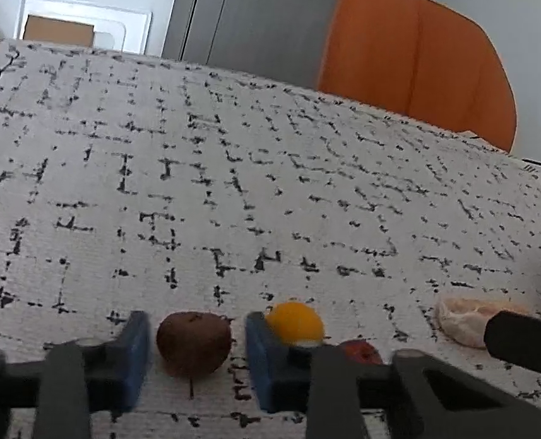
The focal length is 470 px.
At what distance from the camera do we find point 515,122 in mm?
845

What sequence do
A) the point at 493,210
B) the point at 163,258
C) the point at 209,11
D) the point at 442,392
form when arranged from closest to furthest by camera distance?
the point at 442,392, the point at 163,258, the point at 493,210, the point at 209,11

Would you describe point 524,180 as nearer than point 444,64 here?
Yes

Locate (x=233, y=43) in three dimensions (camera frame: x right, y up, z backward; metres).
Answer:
(-0.119, 0.632, -1.602)

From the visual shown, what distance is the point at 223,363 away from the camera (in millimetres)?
169

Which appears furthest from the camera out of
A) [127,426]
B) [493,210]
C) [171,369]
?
[493,210]

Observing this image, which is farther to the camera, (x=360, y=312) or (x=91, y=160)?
(x=91, y=160)

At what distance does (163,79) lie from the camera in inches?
15.16

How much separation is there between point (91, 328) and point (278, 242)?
108mm

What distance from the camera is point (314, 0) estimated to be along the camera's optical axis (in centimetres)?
157.5

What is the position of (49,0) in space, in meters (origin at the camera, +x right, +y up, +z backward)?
(-0.727, 0.752, -1.341)

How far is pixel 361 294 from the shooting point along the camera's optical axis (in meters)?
0.229

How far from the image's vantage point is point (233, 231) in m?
0.232

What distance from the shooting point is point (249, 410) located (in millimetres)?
156

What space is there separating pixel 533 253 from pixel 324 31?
1490mm

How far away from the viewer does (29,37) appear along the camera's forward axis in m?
1.362

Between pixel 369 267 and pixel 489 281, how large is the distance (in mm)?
100

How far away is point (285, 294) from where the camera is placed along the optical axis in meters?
0.212

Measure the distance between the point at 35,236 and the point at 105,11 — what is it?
1501 mm

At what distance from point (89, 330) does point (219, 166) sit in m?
0.151

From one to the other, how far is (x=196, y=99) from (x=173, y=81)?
0.143ft

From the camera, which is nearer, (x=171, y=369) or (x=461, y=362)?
(x=171, y=369)

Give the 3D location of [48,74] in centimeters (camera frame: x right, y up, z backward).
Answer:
(-17.3, 11.7, -33.0)
